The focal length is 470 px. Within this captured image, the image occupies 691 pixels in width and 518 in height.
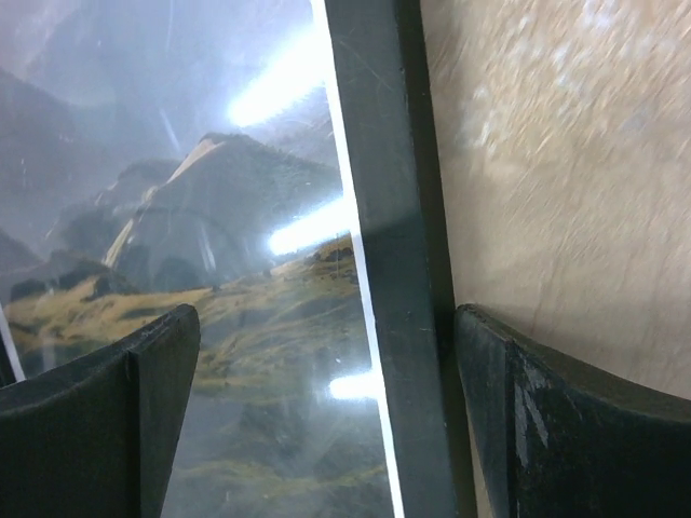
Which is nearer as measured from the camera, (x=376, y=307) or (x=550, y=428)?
(x=550, y=428)

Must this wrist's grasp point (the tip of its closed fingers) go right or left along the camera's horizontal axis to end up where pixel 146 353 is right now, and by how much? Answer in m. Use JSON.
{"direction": "left", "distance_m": 0.039}

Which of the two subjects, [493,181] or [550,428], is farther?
[493,181]

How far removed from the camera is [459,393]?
6.14 inches

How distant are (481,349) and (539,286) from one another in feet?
0.099

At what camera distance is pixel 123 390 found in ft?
0.305

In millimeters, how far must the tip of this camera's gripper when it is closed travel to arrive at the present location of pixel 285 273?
36

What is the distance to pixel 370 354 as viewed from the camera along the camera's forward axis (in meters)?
0.168

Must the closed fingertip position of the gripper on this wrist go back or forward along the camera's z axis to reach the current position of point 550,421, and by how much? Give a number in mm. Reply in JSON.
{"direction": "back", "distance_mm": 64}

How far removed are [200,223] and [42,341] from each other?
7.11 inches

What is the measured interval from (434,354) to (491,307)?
23mm

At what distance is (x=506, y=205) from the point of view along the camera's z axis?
0.451 ft

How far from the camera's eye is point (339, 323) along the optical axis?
17.3 cm

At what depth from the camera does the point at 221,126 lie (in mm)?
175

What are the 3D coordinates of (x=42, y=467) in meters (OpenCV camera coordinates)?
(-0.045, 0.031, 0.066)

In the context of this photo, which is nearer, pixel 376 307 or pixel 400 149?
pixel 400 149

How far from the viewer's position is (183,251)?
20.4 cm

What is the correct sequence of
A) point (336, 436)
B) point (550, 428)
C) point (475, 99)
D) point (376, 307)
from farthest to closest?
point (336, 436), point (376, 307), point (475, 99), point (550, 428)

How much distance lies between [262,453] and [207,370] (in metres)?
0.046

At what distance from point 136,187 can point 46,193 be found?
76mm

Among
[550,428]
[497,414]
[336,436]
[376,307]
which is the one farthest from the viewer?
[336,436]

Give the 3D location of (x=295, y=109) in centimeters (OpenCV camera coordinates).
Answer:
(-1.7, -5.0, 15.8)

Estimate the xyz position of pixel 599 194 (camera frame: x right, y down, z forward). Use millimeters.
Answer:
(67, -17, 125)

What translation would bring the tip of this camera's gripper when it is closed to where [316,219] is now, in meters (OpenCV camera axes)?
(-0.004, -0.032, 0.017)

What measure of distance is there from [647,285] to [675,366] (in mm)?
24

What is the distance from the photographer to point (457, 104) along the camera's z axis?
13.6cm

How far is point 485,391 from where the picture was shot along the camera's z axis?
0.120m
